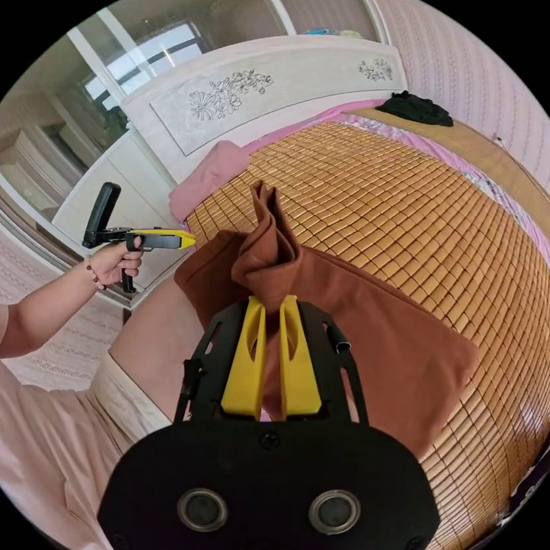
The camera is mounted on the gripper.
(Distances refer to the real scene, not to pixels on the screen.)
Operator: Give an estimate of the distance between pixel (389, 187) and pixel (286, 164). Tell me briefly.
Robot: Somewhere around 14.9 in.
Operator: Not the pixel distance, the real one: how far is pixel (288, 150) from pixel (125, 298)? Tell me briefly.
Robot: Looks like 64.0 in.
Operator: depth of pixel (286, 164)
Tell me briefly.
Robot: Somewhere near 24.8 in.
